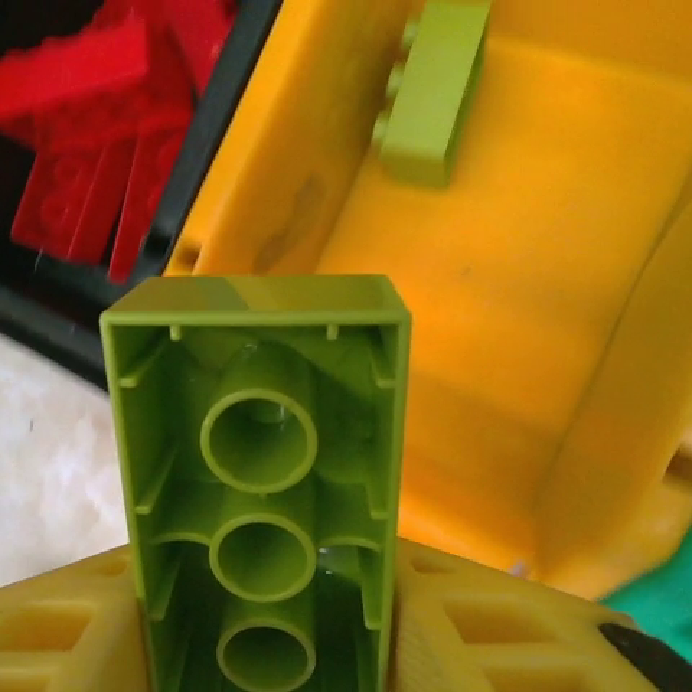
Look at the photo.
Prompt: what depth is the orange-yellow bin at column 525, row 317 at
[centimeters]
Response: 18.4

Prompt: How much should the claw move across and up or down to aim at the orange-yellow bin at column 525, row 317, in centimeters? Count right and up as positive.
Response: (8.5, 0.2)

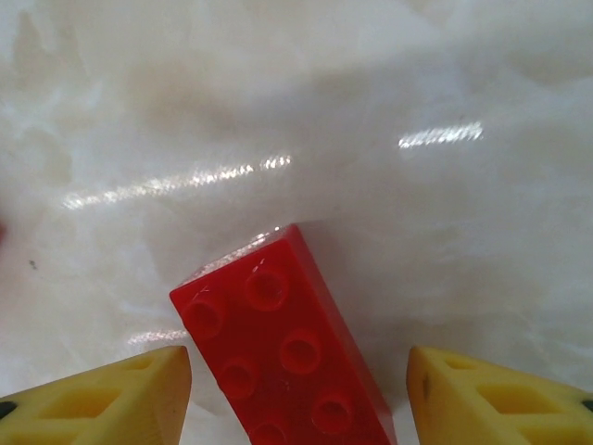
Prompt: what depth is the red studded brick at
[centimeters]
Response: 8.2

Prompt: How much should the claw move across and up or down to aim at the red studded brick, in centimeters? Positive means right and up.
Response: (-0.4, 1.1)

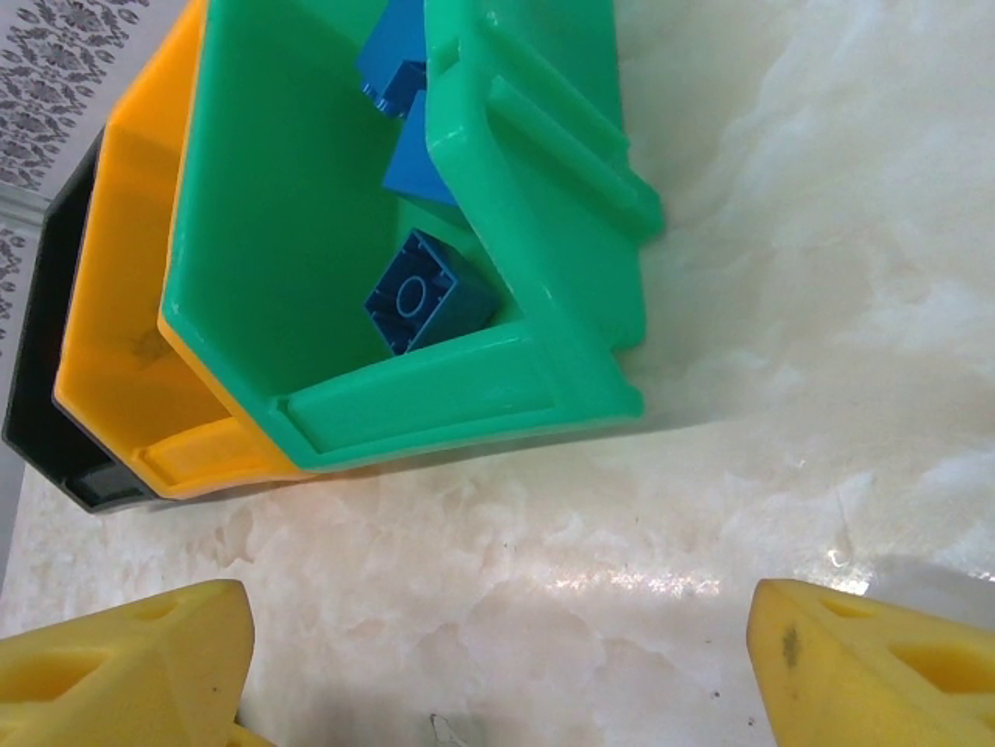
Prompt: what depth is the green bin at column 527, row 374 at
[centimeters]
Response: 13.3

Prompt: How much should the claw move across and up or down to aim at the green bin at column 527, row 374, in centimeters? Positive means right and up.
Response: (0.6, 1.6)

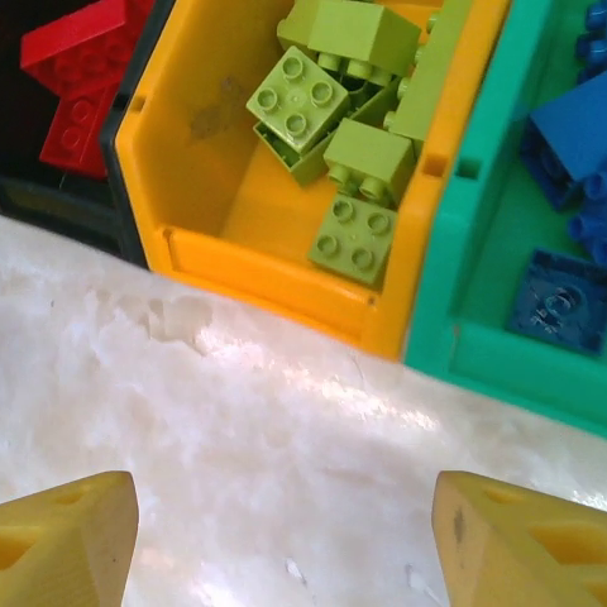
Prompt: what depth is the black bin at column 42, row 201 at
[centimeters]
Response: 25.1

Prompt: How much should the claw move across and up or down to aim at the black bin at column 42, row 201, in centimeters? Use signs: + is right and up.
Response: (-12.2, 1.2)

